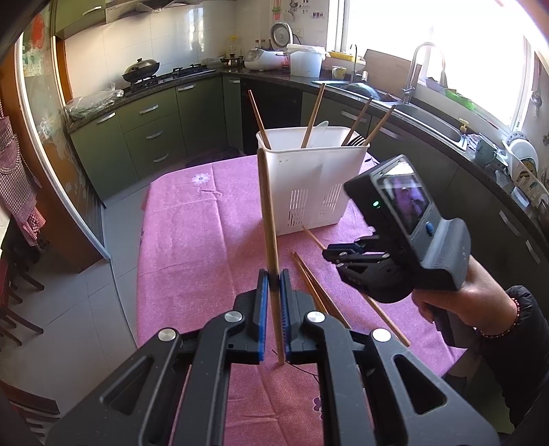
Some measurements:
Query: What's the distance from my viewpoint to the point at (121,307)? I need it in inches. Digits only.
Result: 34.9
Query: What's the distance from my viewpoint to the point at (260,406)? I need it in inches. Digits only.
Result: 6.9
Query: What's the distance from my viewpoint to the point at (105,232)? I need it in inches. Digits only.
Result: 48.2
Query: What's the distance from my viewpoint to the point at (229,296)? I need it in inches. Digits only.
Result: 10.7
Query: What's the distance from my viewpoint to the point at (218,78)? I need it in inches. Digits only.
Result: 53.8
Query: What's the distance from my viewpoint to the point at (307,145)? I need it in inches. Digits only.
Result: 11.2
